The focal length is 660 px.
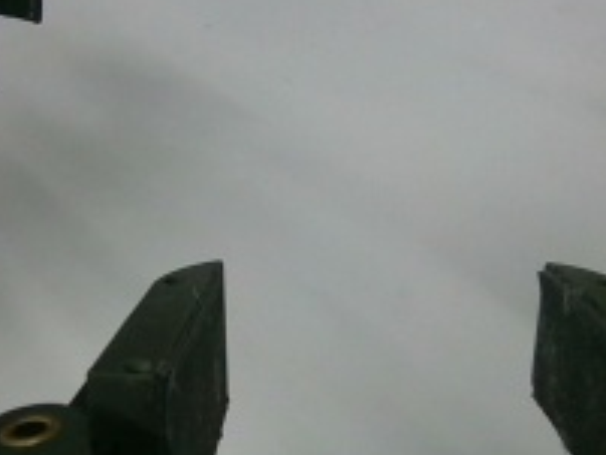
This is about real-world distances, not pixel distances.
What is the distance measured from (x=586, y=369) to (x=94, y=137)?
237mm

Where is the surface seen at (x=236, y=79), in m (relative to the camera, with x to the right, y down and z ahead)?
(-0.027, -0.061, 0.278)

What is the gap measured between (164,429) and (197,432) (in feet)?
0.043

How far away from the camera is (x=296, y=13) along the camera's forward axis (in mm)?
296

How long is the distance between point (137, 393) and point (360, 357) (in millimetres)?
127

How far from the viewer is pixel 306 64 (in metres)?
0.273

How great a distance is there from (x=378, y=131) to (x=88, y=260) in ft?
0.375

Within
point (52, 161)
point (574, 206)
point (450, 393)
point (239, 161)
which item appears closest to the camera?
point (450, 393)

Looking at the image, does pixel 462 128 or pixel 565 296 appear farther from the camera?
pixel 462 128

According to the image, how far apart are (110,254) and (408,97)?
0.404ft

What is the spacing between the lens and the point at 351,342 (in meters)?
0.192

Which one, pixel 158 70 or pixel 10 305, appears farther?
pixel 158 70

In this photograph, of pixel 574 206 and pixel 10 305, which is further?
pixel 10 305

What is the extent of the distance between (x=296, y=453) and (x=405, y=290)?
5.8 cm

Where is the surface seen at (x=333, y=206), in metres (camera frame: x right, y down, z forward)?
(0.010, -0.007, 0.224)

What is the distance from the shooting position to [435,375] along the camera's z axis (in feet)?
0.587

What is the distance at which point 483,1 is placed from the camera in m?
0.269

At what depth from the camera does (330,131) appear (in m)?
0.246

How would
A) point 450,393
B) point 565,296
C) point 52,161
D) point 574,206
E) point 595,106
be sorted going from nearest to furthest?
point 565,296 < point 450,393 < point 574,206 < point 595,106 < point 52,161

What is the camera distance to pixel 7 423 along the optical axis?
0.067 meters

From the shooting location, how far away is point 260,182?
0.785 feet

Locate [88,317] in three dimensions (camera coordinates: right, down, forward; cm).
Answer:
(-7.2, 3.1, 22.2)

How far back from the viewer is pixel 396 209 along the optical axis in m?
0.217
